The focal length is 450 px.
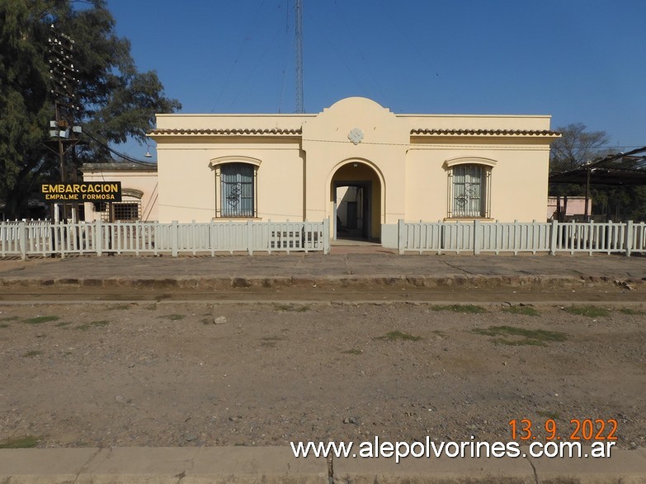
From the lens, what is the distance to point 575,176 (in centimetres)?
2066

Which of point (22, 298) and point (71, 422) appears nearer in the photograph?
point (71, 422)

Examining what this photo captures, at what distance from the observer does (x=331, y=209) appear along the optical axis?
55.8 feet

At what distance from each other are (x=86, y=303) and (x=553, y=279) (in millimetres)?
8858

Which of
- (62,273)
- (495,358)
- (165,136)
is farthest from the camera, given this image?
(165,136)

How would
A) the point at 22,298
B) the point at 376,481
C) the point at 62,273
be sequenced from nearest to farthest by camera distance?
1. the point at 376,481
2. the point at 22,298
3. the point at 62,273

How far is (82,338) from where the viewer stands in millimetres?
5551

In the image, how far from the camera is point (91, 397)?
3814mm

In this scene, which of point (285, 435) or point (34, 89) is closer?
point (285, 435)

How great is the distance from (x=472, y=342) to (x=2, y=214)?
34.6m

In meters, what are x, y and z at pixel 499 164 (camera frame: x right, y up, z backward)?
(6.28, 2.76, -16.12)

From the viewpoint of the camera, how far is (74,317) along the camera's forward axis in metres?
6.70

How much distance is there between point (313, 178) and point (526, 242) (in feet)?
23.4

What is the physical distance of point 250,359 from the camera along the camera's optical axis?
15.7 feet

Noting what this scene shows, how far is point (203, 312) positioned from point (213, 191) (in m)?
9.69

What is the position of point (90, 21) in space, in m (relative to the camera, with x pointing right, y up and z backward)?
(-14.59, 13.82, -28.42)

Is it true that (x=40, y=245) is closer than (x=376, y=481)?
No

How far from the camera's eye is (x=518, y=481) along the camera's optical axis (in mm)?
2664

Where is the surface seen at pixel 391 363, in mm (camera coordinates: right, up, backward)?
(702, -1243, -4645)

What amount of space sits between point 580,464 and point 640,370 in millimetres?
2282

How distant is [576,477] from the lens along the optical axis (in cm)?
267

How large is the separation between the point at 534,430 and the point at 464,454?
0.68 meters

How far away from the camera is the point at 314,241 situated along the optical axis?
13.9m
